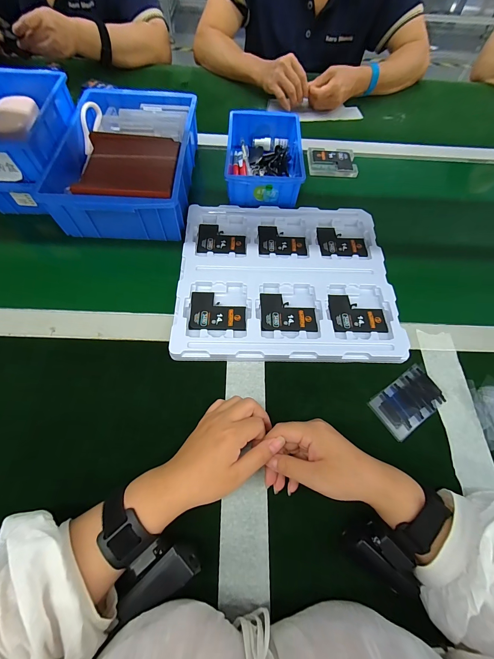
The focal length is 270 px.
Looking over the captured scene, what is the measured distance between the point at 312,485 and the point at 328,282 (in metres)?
0.277

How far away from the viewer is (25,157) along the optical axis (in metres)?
0.395

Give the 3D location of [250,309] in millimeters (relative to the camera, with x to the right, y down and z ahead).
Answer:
(5, -29, 392)

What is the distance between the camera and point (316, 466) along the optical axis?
0.269m

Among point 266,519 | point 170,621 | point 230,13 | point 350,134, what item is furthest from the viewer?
point 230,13

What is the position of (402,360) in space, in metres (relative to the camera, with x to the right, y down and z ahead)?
(0.212, 0.042, 0.372)

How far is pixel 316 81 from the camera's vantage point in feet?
2.070

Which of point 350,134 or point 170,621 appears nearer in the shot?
point 170,621

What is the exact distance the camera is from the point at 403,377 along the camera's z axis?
37.5cm

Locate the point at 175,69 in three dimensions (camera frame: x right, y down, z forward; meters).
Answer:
(-0.194, -0.707, 0.741)

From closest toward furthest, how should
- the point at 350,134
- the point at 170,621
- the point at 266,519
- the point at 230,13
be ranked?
the point at 170,621, the point at 266,519, the point at 350,134, the point at 230,13

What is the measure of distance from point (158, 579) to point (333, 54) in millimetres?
1187

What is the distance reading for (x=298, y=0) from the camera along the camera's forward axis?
70.8 centimetres

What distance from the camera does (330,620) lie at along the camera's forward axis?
22.4 cm

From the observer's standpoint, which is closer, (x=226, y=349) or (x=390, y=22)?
(x=226, y=349)

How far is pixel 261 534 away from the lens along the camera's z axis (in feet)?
0.963

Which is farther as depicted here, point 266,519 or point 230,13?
point 230,13

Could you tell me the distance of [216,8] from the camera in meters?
0.713

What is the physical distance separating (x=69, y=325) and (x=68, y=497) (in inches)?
8.55

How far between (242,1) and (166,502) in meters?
1.106

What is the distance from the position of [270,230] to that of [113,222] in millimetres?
257

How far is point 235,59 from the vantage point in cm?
67.7

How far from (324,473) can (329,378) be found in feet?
0.429
